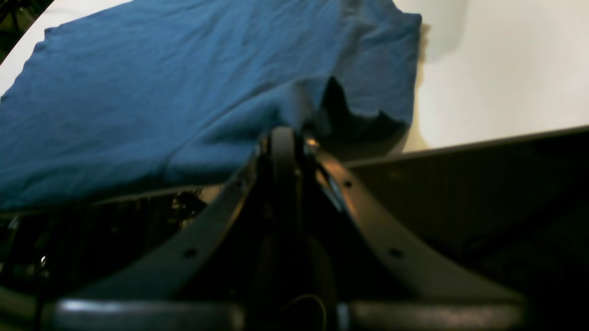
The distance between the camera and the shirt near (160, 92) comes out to 32.6 cm.
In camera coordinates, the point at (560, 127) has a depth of 19.1 cm.
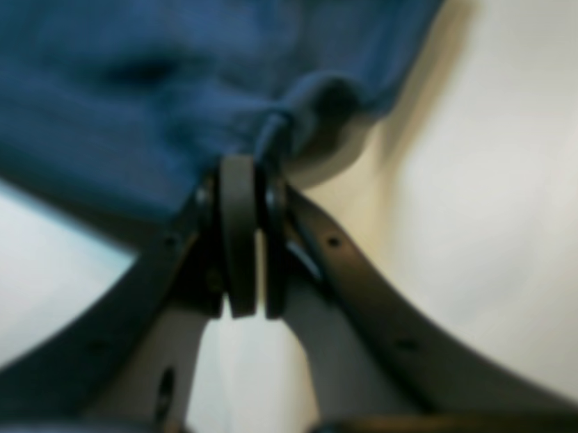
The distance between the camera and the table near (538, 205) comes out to 18.2 cm.
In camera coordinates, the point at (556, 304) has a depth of 16.8 cm.
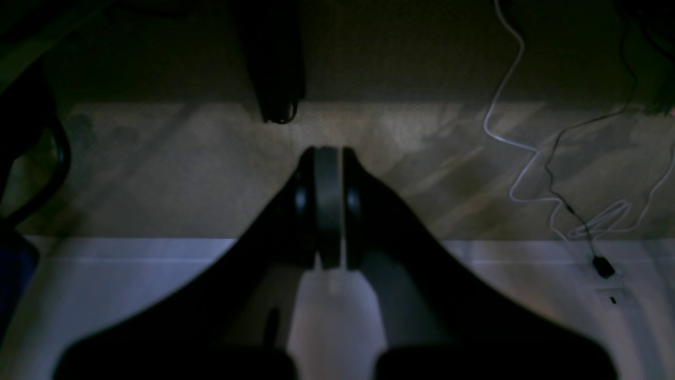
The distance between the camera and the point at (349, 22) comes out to 57.5 cm.
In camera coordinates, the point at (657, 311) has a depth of 98.4 cm.
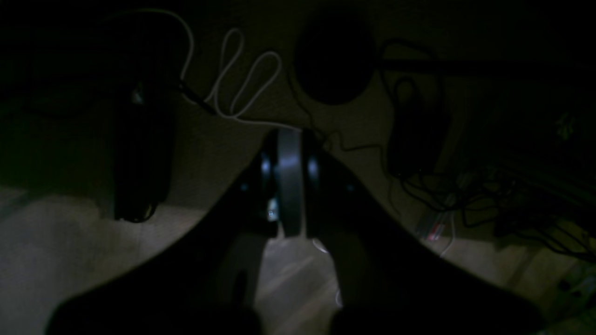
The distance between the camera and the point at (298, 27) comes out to 46.9 cm.
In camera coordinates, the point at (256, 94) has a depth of 48.2 cm.
